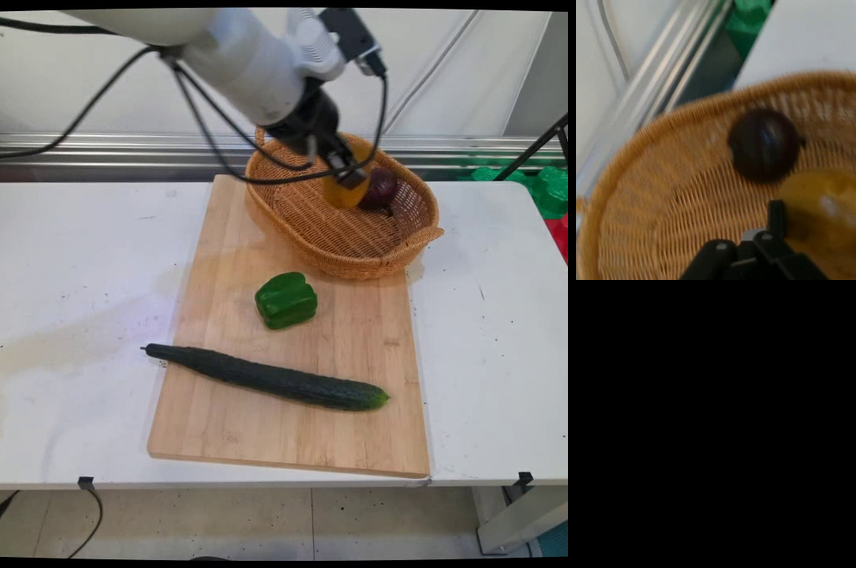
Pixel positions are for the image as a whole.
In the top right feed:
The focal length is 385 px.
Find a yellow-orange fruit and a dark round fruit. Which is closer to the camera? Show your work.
Yellow-orange fruit: at (838, 214), depth ≈ 16.7 cm
Dark round fruit: at (763, 145), depth ≈ 36.4 cm
Depths: 16.7 < 36.4
Closer to the camera: yellow-orange fruit
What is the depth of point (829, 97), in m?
0.40
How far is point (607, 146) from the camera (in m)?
0.56
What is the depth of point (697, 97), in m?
0.72
